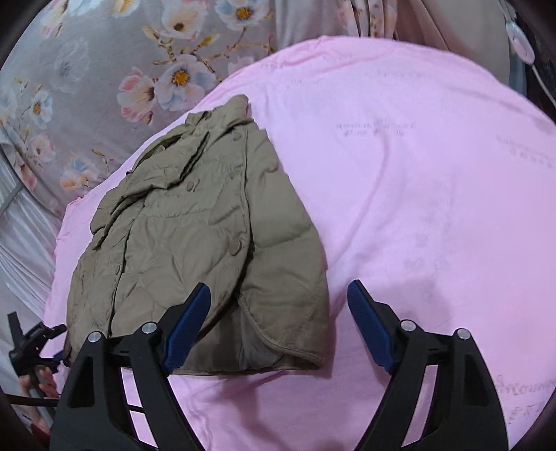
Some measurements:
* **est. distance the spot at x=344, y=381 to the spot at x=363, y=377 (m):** 0.010
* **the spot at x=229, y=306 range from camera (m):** 0.131
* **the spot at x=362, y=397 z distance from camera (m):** 0.073
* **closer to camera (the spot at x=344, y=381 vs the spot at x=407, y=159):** spot at x=344, y=381
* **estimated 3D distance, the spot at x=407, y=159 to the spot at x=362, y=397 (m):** 0.172
